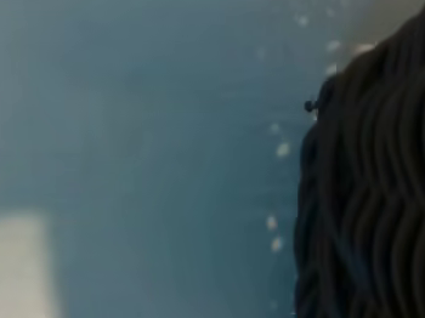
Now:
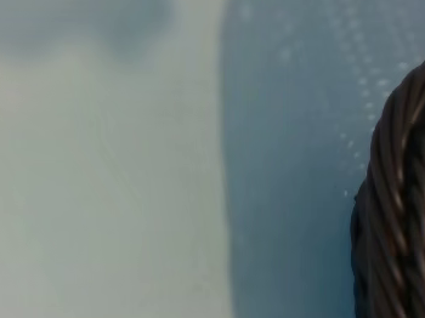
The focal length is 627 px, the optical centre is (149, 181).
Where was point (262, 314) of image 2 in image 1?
out of view
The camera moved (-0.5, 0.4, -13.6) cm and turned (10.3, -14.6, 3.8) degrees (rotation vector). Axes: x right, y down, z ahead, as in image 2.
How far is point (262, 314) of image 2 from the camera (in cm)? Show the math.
Same point in image 1: out of view, so can't triangulate
Depth by eye ≈ 16.9 cm
